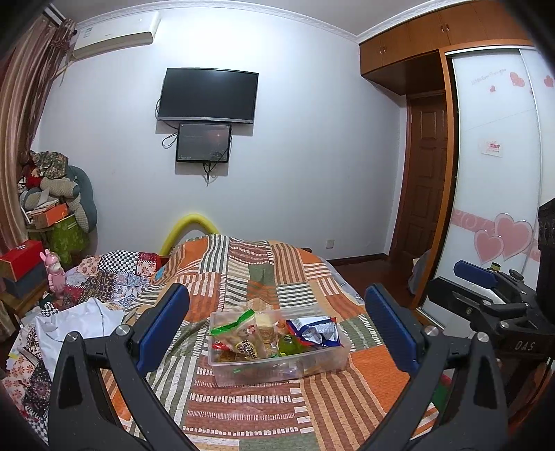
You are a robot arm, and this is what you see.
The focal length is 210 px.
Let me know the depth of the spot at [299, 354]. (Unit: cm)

31.0 cm

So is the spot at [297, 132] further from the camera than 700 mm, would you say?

yes

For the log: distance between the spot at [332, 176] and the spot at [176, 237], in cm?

145.4 cm

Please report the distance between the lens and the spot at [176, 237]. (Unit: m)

1.541 m

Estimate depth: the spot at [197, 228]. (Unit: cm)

159.0 cm

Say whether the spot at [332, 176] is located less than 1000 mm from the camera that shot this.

no

